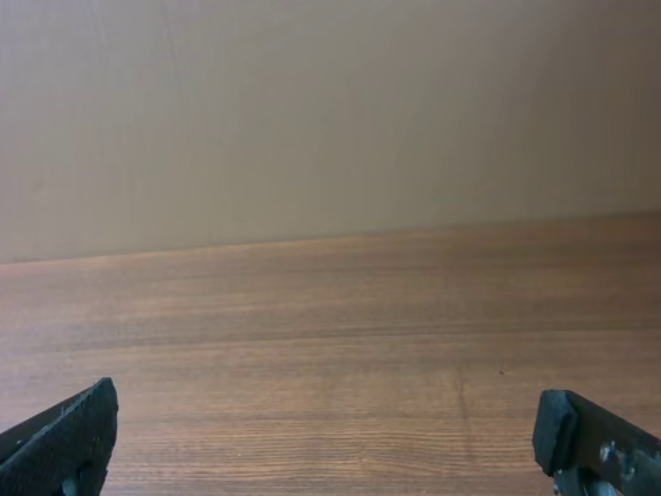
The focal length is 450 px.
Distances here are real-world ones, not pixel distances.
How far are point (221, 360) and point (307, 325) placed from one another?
90mm

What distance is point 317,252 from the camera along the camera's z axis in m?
0.596

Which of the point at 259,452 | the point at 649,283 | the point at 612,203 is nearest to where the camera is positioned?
the point at 259,452

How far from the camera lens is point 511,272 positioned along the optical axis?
1.638 ft

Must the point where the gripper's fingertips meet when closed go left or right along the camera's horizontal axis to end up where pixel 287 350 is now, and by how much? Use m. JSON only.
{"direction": "left", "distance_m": 0.041}

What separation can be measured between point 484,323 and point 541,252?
0.167m

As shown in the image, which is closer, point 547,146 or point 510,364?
point 510,364

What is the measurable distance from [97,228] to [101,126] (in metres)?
0.154

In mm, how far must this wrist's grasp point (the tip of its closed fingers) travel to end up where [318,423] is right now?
257

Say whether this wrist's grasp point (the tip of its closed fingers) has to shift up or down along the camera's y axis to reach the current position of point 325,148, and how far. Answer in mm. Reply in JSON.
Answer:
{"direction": "up", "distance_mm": 165}

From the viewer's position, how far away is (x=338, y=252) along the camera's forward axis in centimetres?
59.0

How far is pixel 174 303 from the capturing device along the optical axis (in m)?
0.516

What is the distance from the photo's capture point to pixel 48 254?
0.676m

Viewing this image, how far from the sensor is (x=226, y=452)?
0.317m

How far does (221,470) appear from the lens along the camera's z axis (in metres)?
0.305

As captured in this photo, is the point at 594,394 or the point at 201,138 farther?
the point at 201,138

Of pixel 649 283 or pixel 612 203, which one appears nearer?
pixel 649 283

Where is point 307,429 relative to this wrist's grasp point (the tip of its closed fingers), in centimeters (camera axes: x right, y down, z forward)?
(-1.7, 9.9, 23.4)

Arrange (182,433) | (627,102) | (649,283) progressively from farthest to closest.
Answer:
1. (627,102)
2. (649,283)
3. (182,433)

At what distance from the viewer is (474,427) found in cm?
31.4

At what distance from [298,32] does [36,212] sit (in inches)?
17.96

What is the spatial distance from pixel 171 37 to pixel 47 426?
553 mm

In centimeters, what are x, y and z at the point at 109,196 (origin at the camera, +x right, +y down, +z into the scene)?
(-31.2, -7.3, 62.8)

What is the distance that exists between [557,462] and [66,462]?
0.094 m

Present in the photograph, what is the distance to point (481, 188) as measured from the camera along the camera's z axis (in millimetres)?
598

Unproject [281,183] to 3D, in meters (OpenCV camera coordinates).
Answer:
(-0.066, -0.087, 0.607)

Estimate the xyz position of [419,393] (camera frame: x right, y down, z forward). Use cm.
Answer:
(7.0, 11.4, 35.0)
